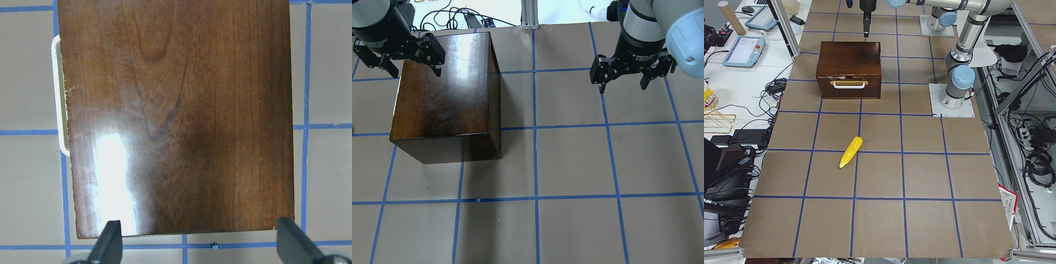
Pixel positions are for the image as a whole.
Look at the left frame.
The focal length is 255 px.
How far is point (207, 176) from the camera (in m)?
0.30
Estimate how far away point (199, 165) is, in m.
0.30
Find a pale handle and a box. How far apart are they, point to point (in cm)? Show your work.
Pale handle: at (58, 93), depth ~ 38.0 cm
Box: at (215, 246), depth ~ 52.1 cm
Offset across the image ~ 38.7 cm
Depth offset = 52.1 - 38.0 = 14.1 cm
Straight-line distance = sqrt(offset across the image**2 + depth offset**2) = sqrt(38.7**2 + 14.1**2) = 41.2 cm
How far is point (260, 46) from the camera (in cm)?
28.8
